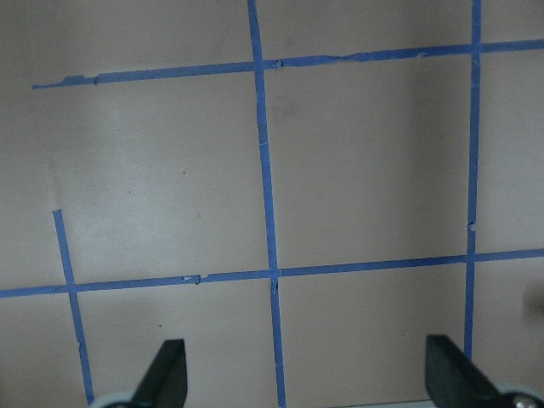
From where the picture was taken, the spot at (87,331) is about 49 centimeters away.
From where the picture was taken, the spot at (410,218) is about 46 centimeters away.
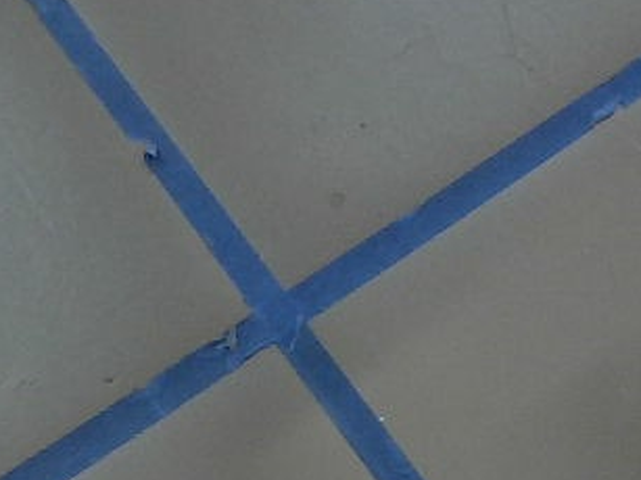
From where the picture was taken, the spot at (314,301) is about 25 centimeters away.
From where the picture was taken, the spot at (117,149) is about 26 centimeters away.
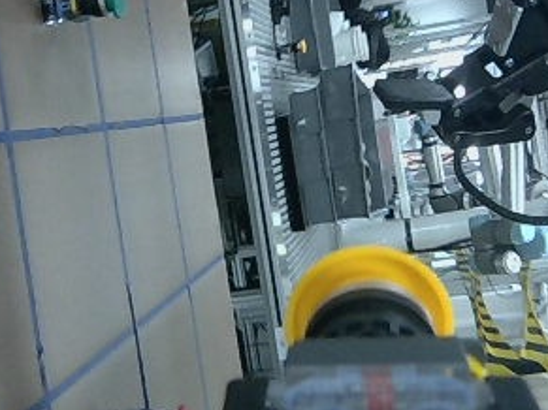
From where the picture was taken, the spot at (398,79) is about 43 centimeters away.
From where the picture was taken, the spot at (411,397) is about 14 centimeters away.
